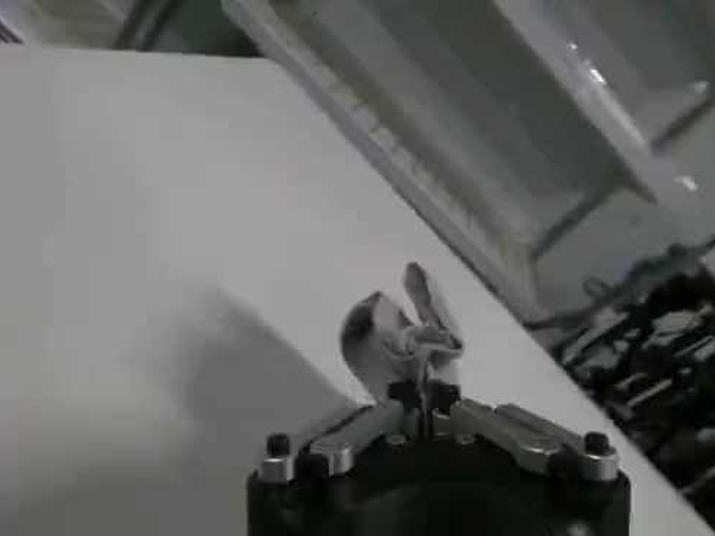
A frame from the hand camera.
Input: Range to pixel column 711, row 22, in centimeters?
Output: 109.0
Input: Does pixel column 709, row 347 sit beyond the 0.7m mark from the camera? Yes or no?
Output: Yes.
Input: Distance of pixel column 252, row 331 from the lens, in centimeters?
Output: 29.0
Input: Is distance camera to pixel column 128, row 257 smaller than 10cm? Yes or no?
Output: No.
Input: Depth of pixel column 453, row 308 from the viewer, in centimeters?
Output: 52.8
